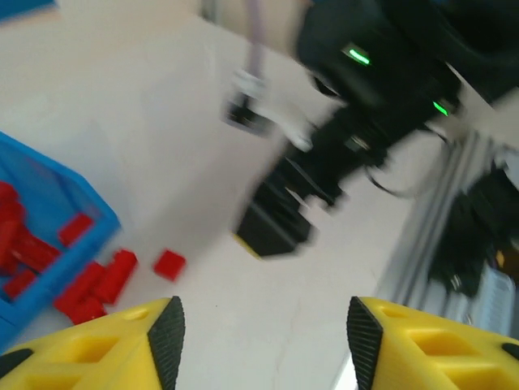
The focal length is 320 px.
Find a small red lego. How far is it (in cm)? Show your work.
Pixel: (170, 264)
Edges: (159, 257), (180, 272)
Size in pixels = sqrt((180 - 159)^2 + (272 - 257)^2) = 26 px
Real size: about 3.4 cm
Distance from the camera = focal length * real size / size in pixels = 320 * 3.4 / 26 = 41.8 cm
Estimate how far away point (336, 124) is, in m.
0.24
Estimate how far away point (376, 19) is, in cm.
16.8
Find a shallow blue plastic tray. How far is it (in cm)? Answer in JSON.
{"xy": [53, 191], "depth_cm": 42.4}
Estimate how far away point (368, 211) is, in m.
0.52
